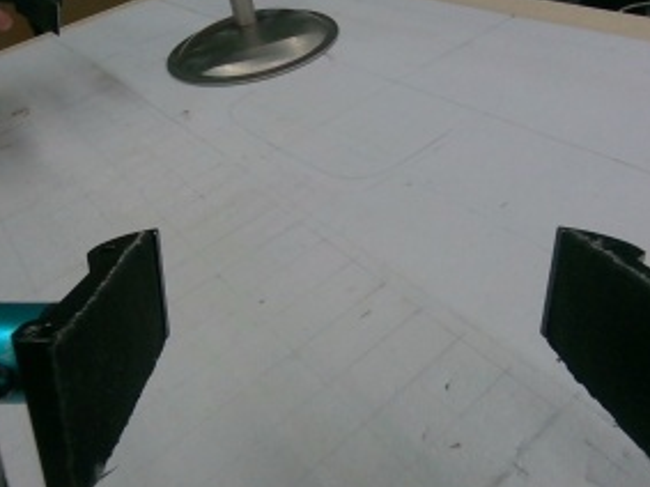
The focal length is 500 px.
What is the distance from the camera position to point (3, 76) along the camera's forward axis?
45.8 centimetres

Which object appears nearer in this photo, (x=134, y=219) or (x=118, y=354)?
(x=118, y=354)

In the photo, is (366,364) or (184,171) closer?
(366,364)

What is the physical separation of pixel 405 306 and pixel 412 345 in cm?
1.8

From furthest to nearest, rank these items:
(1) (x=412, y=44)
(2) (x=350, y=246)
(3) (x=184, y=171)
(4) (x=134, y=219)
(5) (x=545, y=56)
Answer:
(1) (x=412, y=44)
(5) (x=545, y=56)
(3) (x=184, y=171)
(4) (x=134, y=219)
(2) (x=350, y=246)

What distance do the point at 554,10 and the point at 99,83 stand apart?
0.36 meters

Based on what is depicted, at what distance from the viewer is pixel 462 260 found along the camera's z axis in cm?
20.4

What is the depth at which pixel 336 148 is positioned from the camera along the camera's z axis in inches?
11.06

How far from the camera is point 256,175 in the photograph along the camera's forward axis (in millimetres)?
273

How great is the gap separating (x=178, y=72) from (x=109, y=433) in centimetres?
36.8

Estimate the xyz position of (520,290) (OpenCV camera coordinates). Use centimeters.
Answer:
(7.2, 1.7, 18.8)

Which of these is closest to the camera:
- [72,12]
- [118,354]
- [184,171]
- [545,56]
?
[118,354]

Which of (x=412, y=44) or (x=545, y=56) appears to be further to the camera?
(x=412, y=44)

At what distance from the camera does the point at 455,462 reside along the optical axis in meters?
0.15

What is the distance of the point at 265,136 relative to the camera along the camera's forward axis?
302mm

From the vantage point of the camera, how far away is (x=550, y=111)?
27.4cm

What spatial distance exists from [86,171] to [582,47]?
1.068ft

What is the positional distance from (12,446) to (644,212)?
0.843 ft

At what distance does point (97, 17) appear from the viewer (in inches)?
21.99

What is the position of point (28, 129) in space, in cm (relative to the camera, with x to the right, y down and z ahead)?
(-22.4, -8.6, 36.5)

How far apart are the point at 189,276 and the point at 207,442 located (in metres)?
0.08

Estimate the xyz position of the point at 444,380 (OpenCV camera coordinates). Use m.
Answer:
(0.039, 0.045, 0.166)

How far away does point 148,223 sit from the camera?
256 millimetres
